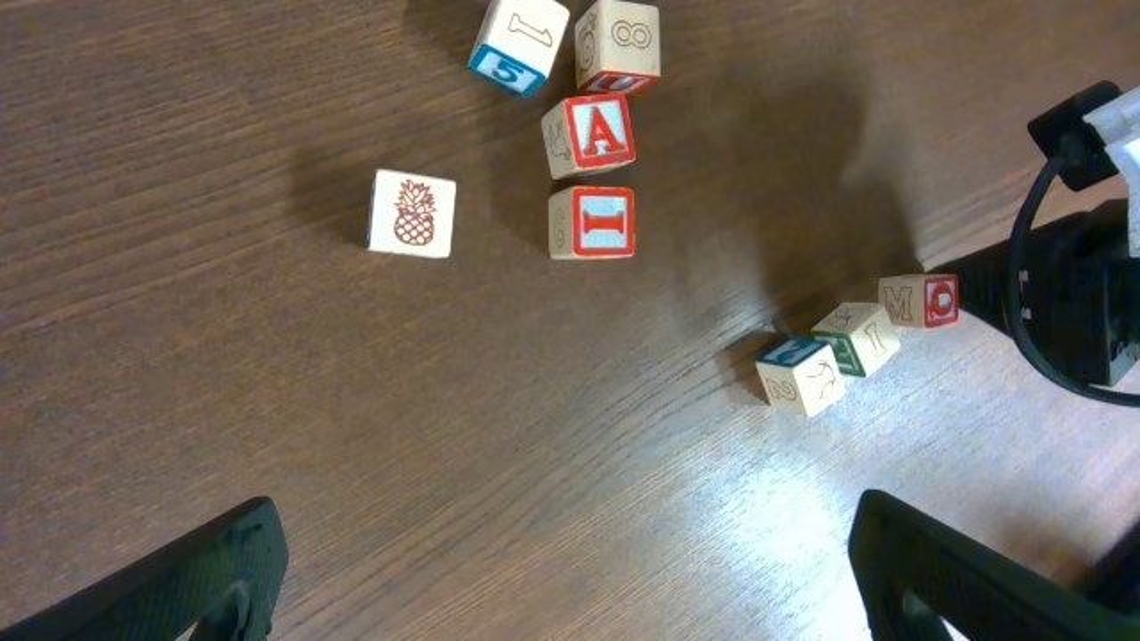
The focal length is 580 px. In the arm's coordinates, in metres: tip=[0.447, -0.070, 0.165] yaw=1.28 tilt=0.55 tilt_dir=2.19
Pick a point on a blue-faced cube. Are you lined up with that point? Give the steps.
Blue-faced cube: pixel (797, 367)
Going straight down, the gripper lands at: (431, 382)
Error right in the image ≈ 0.181 m
Error up in the image ≈ 0.004 m
Image right, in the arm's axes = (cos(yaw), sin(yaw)) = (cos(1.28), sin(1.28)) = (0.287, 0.958)
Image up, in the arm's axes = (-sin(yaw), cos(yaw)) = (-0.958, 0.287)
Move = error right × image right + error up × image up = 0.181 × (0.287, 0.958) + 0.004 × (-0.958, 0.287) = (0.048, 0.175) m
New position = tip + move = (0.447, -0.070) + (0.048, 0.175) = (0.495, 0.105) m
Length of the move = √(0.048² + 0.175²) = 0.181 m
Lined up (within 0.02 m)? 0.181 ≥ 0.02, so no
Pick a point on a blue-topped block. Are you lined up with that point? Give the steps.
Blue-topped block: pixel (492, 63)
Going straight down, the gripper lands at: (431, 382)
Error right in the image ≈ 0.023 m
Error up in the image ≈ 0.139 m
Image right, in the arm's axes = (cos(yaw), sin(yaw)) = (cos(1.28), sin(1.28)) = (0.287, 0.958)
Image up, in the arm's axes = (-sin(yaw), cos(yaw)) = (-0.958, 0.287)
Move = error right × image right + error up × image up = 0.023 × (0.287, 0.958) + 0.139 × (-0.958, 0.287) = (-0.127, 0.062) m
New position = tip + move = (0.447, -0.070) + (-0.127, 0.062) = (0.320, -0.008) m
Length of the move = √((-0.127)² + 0.062²) = 0.141 m
Lined up (within 0.02 m)? 0.141 ≥ 0.02, so no
